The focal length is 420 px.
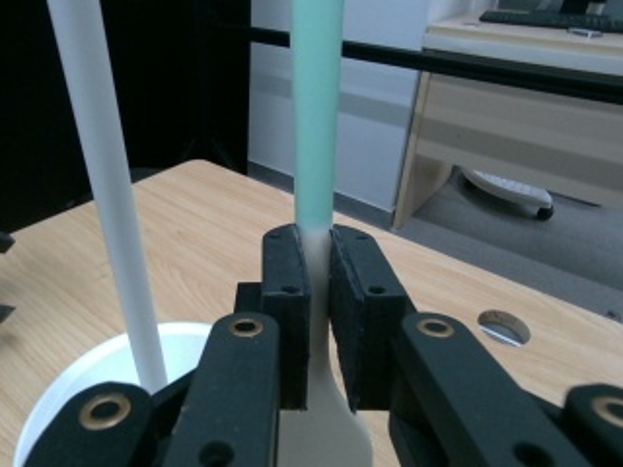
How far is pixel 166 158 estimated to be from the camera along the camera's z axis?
1889 mm

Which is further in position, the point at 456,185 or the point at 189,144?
the point at 456,185

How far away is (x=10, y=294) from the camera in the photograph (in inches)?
16.99

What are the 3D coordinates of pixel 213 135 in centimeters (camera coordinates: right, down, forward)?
(-37.2, -37.1, 157.0)

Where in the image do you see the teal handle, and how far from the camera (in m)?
[316, 107], 0.085 m

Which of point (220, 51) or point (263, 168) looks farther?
point (263, 168)

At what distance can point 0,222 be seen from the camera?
1399 millimetres

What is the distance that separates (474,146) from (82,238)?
1.261 metres

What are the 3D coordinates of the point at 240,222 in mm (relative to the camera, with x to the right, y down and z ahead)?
(-99, -15, 582)

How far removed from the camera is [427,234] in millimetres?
1744

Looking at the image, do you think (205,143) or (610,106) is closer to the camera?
(610,106)

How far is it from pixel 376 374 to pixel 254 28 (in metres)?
1.443

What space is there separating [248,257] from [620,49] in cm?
113.8

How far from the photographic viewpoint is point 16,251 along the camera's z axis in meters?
0.496

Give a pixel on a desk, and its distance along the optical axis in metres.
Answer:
[567,107], 1.235 metres

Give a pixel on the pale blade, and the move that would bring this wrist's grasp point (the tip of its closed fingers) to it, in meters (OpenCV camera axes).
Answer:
(324, 409), offset (0.004, 0.042, 0.003)

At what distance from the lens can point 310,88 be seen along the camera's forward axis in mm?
83

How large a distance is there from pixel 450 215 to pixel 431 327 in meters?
1.897

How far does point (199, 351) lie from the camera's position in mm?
375

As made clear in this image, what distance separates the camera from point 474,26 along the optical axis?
1.338 m
